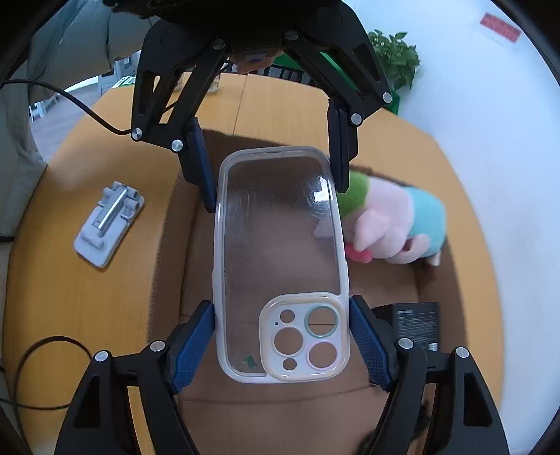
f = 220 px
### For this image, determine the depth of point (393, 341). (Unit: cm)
7.3 cm.

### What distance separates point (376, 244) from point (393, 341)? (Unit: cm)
15.9 cm.

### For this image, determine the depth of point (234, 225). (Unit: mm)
130 mm.

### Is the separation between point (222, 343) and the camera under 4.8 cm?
No.

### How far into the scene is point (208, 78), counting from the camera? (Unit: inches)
3.5 in.

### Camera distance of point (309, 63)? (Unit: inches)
3.5 in.

